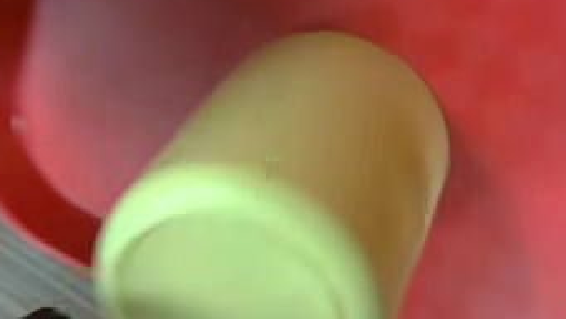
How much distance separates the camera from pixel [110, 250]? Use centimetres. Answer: 10.3
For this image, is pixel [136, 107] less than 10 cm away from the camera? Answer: No
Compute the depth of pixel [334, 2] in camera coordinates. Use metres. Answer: 0.153
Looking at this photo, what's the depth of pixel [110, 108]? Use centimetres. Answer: 19.0
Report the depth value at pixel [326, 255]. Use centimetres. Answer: 9.1
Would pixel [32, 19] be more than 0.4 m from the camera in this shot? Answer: No
